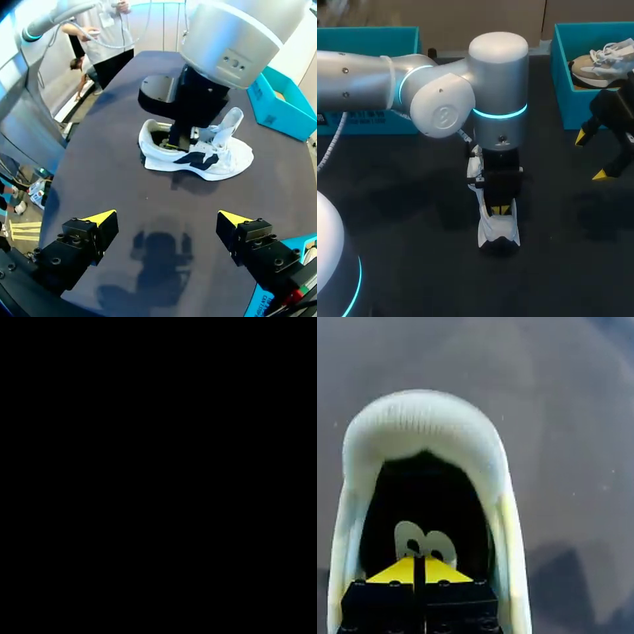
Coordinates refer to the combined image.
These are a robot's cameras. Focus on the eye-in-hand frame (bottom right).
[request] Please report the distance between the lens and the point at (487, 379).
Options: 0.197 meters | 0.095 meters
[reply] 0.197 meters
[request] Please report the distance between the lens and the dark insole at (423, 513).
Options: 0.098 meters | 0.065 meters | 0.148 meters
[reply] 0.098 meters
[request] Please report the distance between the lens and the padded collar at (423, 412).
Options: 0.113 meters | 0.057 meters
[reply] 0.057 meters
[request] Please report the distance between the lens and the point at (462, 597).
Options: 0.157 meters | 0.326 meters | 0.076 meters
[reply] 0.076 meters
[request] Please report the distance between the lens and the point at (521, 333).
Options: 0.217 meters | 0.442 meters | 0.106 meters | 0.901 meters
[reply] 0.217 meters
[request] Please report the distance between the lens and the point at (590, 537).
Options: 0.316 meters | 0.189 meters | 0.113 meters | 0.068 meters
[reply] 0.189 meters
